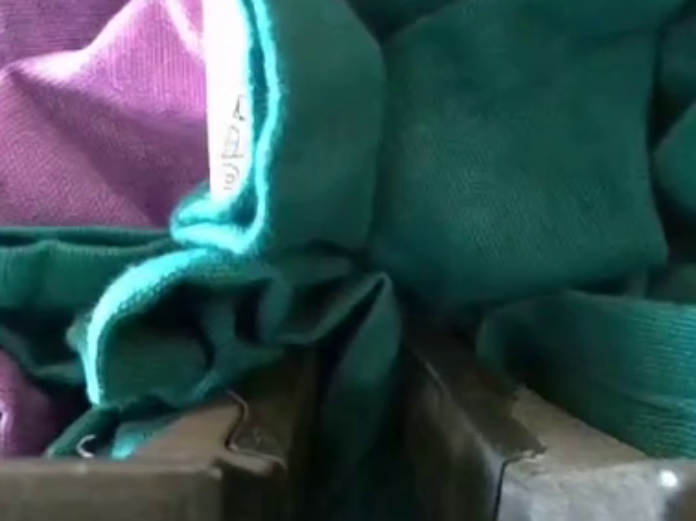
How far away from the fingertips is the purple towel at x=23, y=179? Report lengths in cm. About 6.3 centimetres.
